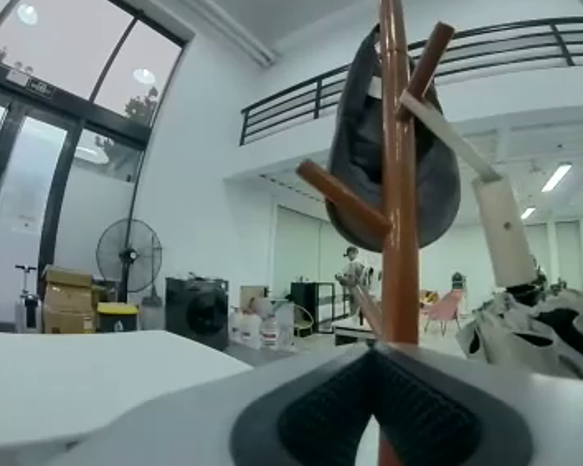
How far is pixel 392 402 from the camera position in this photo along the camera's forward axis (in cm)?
8.5

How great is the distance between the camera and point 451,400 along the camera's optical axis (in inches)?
2.19

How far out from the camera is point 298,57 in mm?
3679

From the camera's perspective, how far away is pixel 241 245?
3.945 m

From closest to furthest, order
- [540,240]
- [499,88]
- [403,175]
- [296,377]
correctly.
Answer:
[296,377]
[403,175]
[499,88]
[540,240]

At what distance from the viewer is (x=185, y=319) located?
265.2 cm

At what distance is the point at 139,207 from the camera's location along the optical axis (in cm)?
300.6

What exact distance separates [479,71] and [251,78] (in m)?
3.710

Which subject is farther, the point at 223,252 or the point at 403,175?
the point at 223,252

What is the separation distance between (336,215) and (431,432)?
177mm

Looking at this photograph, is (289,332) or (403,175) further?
(289,332)

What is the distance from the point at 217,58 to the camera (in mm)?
3672

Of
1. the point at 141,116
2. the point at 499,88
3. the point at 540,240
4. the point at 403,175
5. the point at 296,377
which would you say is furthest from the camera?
the point at 540,240

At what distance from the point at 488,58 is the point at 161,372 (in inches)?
132.65

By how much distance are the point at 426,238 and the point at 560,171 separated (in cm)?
379.4

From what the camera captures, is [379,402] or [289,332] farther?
[289,332]

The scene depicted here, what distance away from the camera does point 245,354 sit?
2.909m

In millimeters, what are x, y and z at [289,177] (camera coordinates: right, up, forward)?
(-44, 939, 4239)

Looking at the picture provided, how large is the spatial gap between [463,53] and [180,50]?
4142mm

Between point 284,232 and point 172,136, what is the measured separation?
2.401m

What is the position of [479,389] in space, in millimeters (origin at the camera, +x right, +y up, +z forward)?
(54, -50, 55)

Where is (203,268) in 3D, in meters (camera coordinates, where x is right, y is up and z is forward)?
(-1.217, -0.487, 3.512)

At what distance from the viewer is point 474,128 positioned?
5.951 feet
